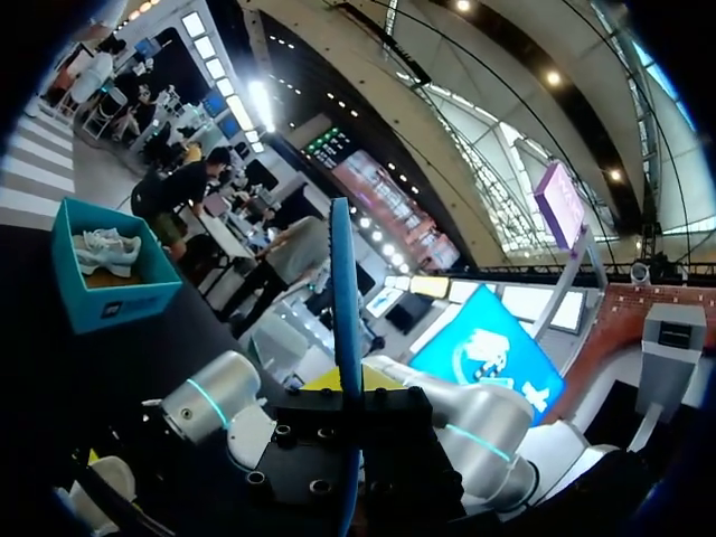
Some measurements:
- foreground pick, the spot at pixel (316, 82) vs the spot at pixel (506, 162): The spot at pixel (506, 162)
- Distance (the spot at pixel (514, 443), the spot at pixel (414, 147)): 20.2 feet
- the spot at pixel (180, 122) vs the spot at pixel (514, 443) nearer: The spot at pixel (514, 443)
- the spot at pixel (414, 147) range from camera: 17.0 feet
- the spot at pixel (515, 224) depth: 15.2 feet
